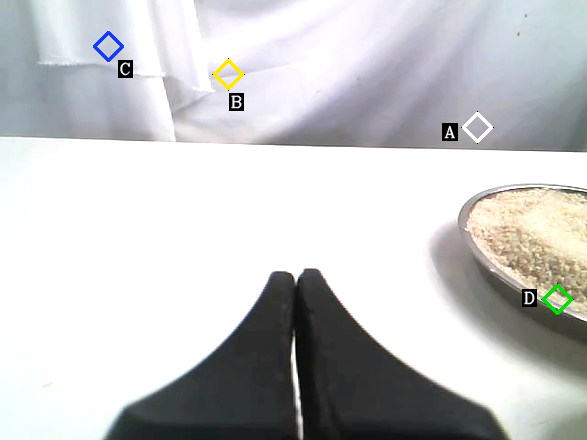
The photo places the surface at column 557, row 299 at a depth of 0.35 m.
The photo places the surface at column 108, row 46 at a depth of 0.65 m.
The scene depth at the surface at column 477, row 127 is 0.86 m.
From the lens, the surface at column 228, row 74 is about 0.73 m away.
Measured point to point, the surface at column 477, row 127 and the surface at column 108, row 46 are 0.65 m apart.
